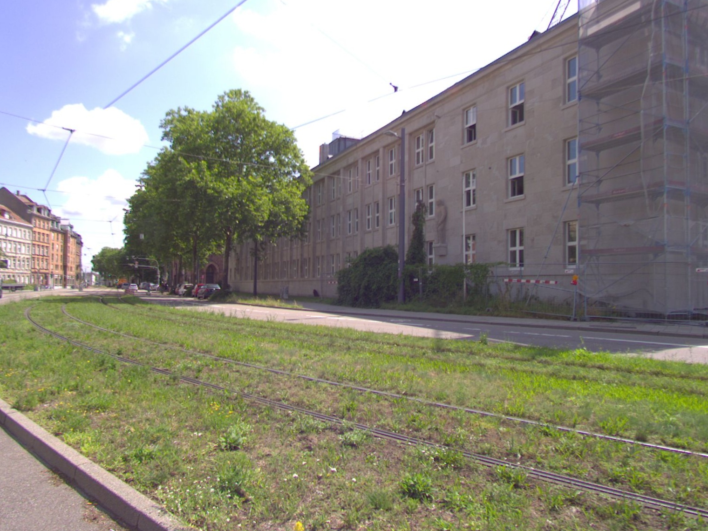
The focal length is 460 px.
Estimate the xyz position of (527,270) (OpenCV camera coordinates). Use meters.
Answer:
(8.07, 0.25, 22.48)

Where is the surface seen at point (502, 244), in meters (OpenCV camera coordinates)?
(7.43, -1.00, 24.03)

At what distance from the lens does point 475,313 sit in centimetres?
1947

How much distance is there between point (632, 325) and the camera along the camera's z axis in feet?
50.8

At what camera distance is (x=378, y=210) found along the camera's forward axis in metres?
34.7

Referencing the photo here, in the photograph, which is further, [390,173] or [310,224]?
[310,224]

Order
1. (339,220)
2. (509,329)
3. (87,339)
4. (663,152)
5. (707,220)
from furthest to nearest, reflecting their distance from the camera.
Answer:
(339,220)
(663,152)
(707,220)
(509,329)
(87,339)

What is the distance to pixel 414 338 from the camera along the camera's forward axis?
11827 millimetres

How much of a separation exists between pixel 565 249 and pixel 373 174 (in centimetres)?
1816

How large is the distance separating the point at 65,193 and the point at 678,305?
26637mm

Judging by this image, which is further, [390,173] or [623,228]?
[390,173]

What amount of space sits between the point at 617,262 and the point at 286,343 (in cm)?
1201

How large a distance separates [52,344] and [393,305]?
16.3 metres

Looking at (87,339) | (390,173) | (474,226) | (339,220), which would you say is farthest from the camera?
(339,220)

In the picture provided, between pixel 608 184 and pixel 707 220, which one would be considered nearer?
pixel 707 220

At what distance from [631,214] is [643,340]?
745cm

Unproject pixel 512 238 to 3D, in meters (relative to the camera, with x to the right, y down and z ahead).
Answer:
(7.90, -1.32, 24.01)

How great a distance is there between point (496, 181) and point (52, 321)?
2080 centimetres

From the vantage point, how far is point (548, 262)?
2159 cm

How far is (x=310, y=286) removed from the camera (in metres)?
46.0

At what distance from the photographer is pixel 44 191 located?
20978 mm

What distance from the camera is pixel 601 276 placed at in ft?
58.7

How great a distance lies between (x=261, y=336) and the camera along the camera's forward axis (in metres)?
11.5
